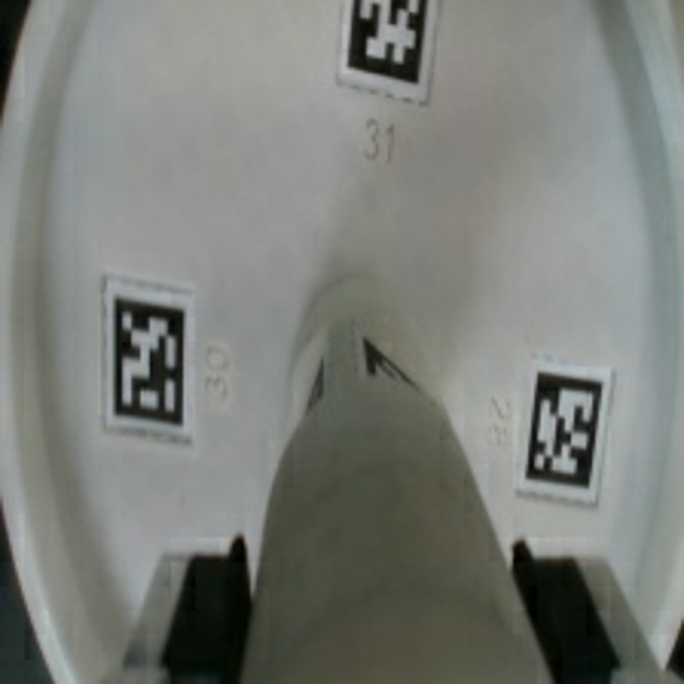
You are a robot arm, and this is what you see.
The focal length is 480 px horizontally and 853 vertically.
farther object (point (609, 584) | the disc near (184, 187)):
The disc near (184, 187)
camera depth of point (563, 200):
13.5 cm
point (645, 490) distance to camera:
14.6 cm
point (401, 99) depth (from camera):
13.1 cm
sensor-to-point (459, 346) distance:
14.1 cm
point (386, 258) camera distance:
13.7 cm
